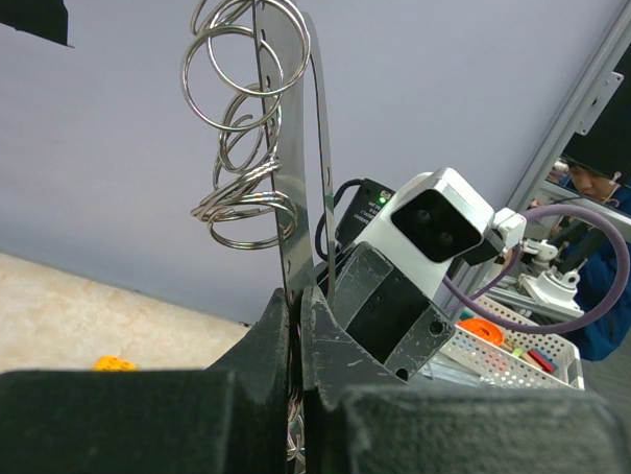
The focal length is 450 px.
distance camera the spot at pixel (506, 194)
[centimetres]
79.9
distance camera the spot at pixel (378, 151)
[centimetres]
76.1
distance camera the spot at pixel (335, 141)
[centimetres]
75.3
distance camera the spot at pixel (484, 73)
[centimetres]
71.0
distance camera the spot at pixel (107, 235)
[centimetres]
83.3
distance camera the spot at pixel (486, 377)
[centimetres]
93.9
